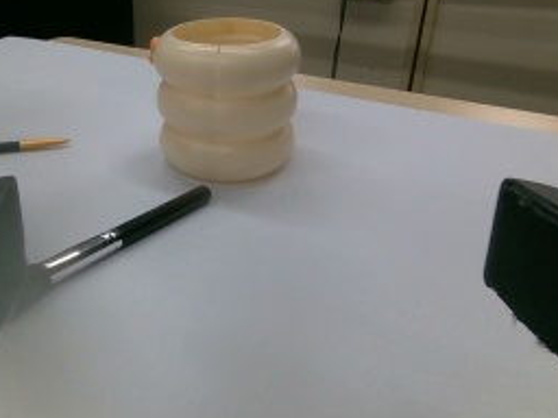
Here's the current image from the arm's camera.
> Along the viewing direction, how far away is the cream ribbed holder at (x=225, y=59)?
roughly 11.5 inches
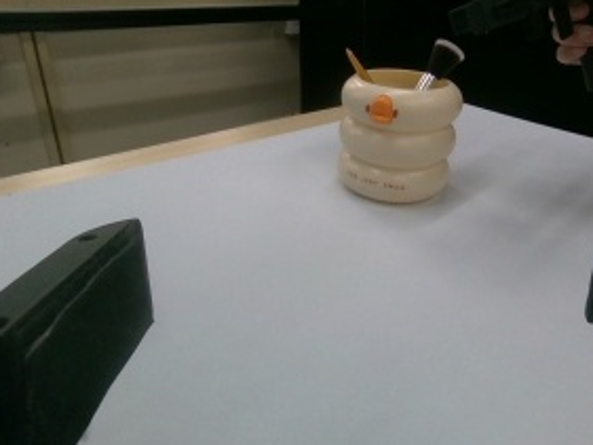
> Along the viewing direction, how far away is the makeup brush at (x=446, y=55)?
roughly 15.4 inches
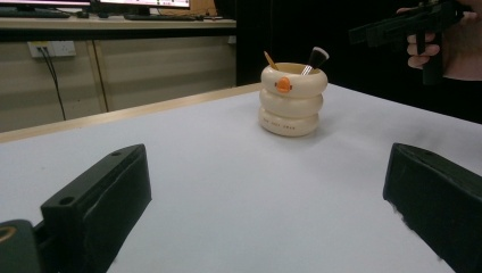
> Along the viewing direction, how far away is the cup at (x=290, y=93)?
roughly 13.9 inches
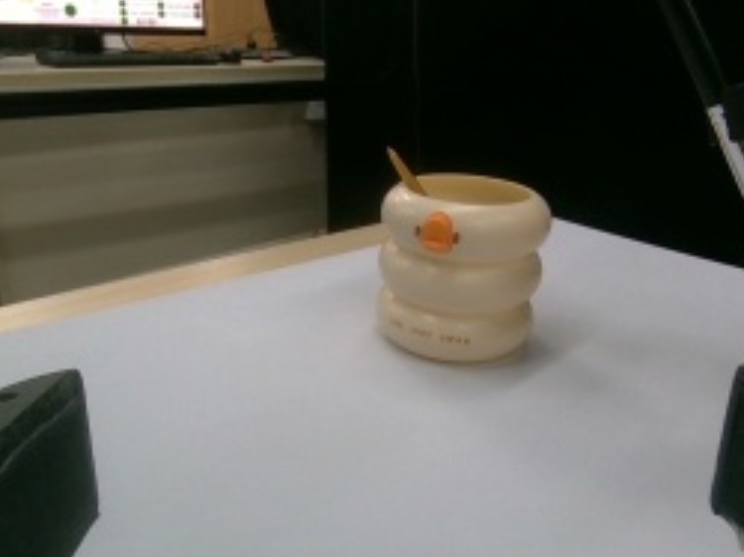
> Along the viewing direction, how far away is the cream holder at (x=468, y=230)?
roughly 14.0 inches
